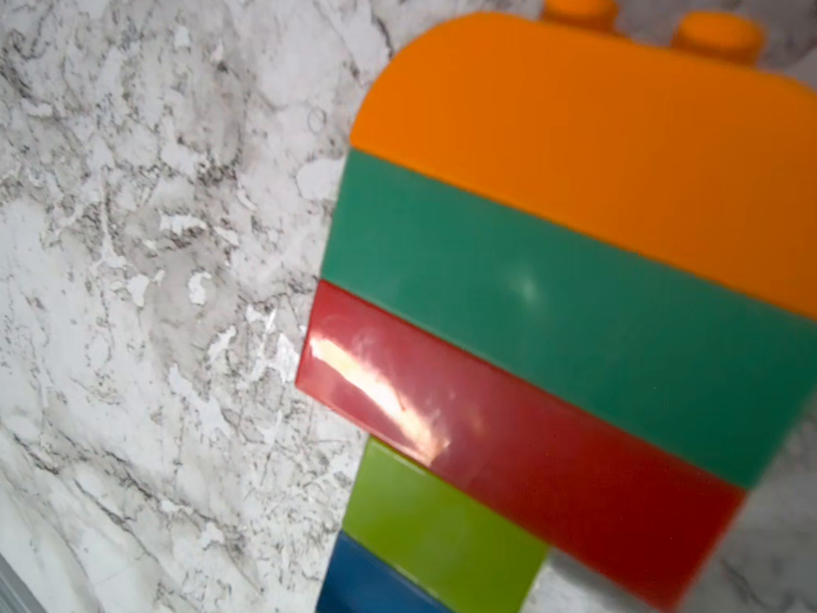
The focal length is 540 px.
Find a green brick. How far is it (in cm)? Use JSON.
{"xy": [455, 548], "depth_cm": 9.3}
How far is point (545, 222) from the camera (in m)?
0.069
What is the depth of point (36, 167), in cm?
17.2
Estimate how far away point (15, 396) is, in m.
0.211
